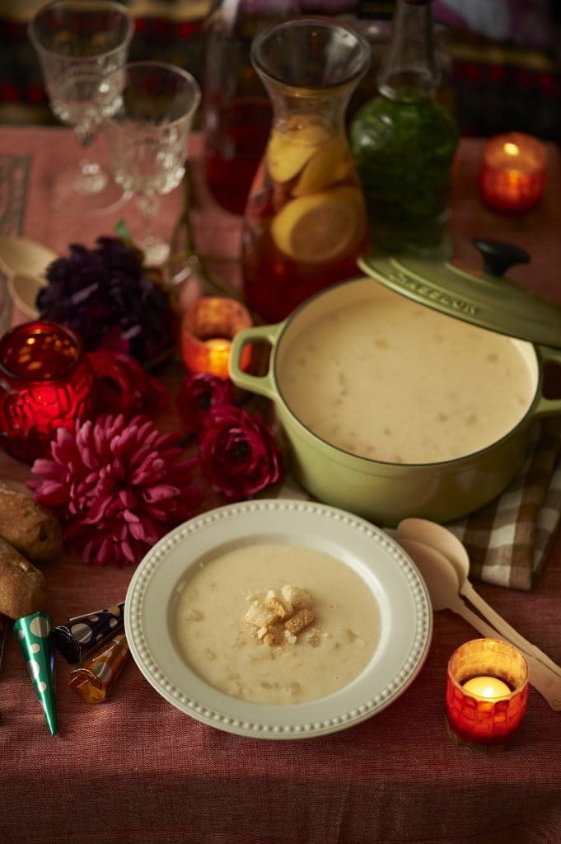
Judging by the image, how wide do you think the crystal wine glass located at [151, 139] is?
Close to 0.08 m.
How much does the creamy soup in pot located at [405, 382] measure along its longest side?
Best guess, 0.22 m.
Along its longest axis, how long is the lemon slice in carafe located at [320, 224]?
0.08 m end to end.
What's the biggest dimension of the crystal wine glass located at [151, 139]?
I'd put the crystal wine glass located at [151, 139] at 0.19 m.
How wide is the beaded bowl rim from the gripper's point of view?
I'd put it at 0.23 m.
